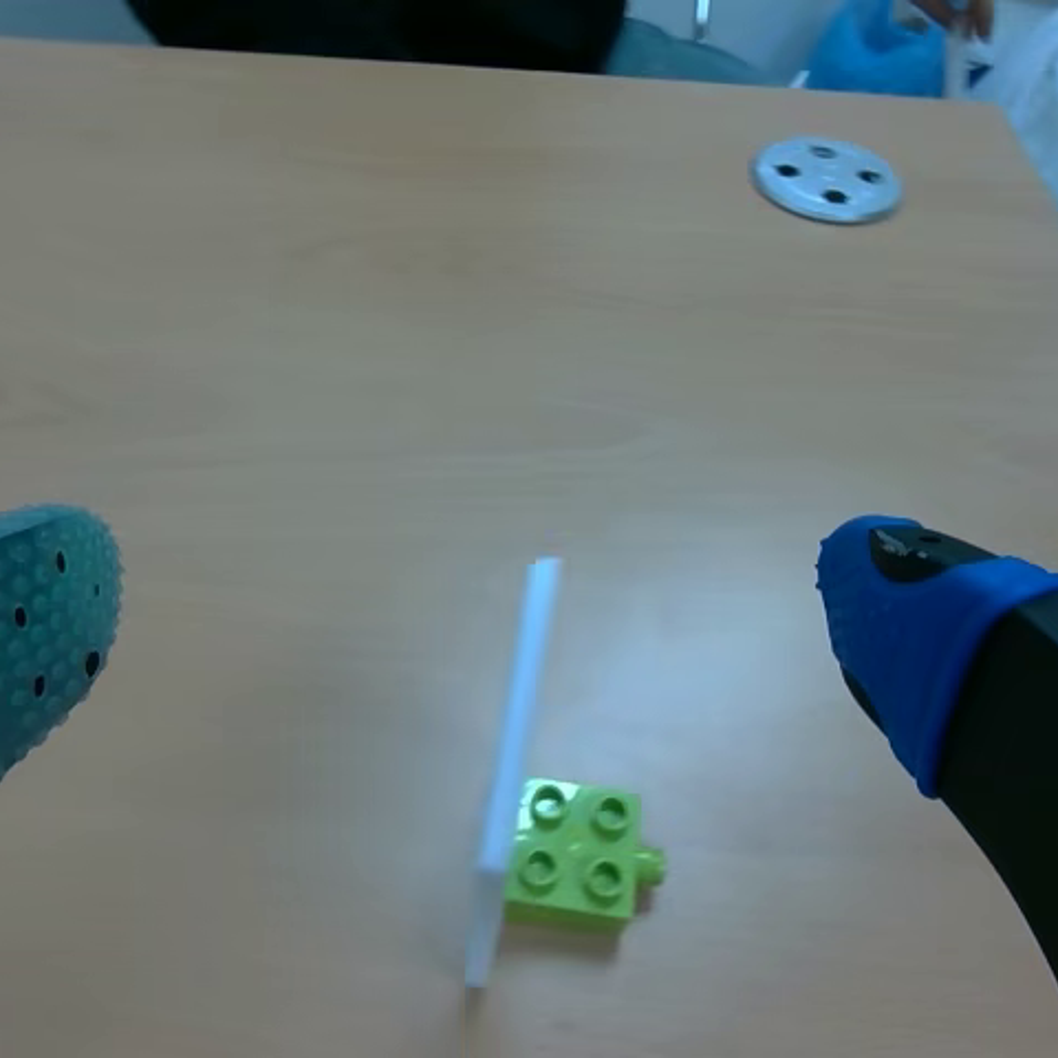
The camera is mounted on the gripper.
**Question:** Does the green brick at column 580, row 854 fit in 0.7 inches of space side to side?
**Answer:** Nope.

